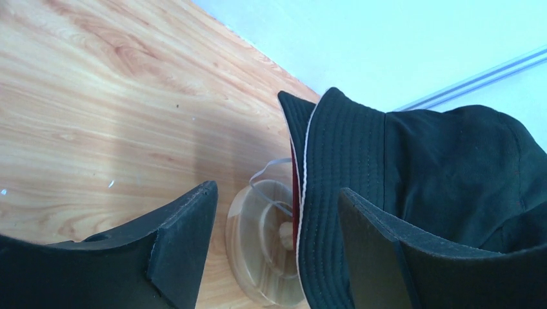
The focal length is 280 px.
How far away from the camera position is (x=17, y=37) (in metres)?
0.21

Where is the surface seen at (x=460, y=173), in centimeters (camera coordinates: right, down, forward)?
(11.6, 1.0, 17.6)

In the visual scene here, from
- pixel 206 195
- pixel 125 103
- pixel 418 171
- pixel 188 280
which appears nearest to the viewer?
pixel 188 280

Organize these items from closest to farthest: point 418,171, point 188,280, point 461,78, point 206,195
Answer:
point 188,280
point 206,195
point 418,171
point 461,78

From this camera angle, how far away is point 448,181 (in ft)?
0.58

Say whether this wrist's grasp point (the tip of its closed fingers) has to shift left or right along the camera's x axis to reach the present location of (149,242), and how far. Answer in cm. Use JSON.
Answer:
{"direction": "left", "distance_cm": 3.4}

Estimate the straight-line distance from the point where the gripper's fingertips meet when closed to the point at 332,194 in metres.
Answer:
0.05

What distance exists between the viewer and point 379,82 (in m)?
0.69

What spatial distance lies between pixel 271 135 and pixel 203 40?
0.562 feet

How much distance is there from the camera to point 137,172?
24.9 cm

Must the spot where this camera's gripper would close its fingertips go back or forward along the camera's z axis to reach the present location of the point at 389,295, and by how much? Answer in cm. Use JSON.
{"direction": "back", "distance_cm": 6.9}

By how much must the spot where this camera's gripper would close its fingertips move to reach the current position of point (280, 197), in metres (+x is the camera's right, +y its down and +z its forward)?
(0.004, 0.034, 0.219)

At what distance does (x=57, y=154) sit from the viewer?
0.20 m

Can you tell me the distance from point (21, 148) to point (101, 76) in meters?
0.10

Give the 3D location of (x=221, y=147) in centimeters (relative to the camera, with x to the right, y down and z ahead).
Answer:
(-7.1, -1.3, 34.9)

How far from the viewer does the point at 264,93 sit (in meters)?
0.48

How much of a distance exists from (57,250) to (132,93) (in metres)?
0.27

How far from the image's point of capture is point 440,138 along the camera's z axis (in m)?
0.20

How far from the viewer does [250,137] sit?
0.41 meters

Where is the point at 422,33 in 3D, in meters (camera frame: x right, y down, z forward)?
(0.288, -0.249, 0.551)

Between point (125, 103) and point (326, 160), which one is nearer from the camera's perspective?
point (326, 160)

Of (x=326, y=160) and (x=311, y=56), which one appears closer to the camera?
(x=326, y=160)

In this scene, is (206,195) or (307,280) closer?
(206,195)

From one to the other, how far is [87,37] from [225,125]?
171 mm

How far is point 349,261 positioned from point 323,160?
8.1 centimetres

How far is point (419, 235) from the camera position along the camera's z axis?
0.09 meters

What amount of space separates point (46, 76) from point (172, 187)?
0.14 meters
